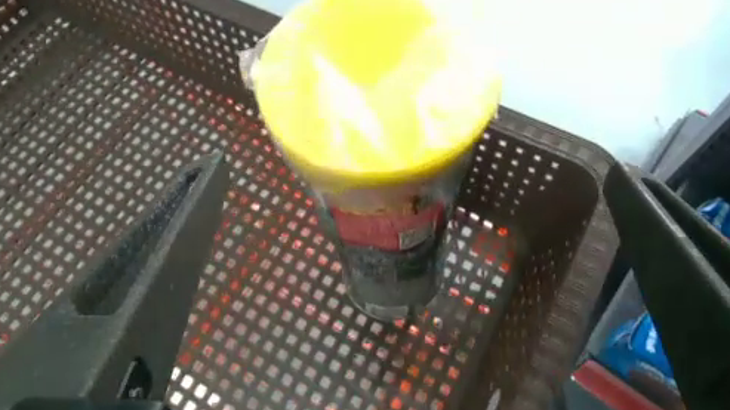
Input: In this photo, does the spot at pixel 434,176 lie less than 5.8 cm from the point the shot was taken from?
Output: No
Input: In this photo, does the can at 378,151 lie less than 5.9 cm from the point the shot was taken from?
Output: No
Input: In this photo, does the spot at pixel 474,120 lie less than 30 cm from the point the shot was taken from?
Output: Yes
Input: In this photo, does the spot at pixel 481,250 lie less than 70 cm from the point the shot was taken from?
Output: Yes
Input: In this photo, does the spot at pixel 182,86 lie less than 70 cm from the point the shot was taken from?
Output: Yes
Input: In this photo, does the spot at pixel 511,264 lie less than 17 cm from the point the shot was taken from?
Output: No
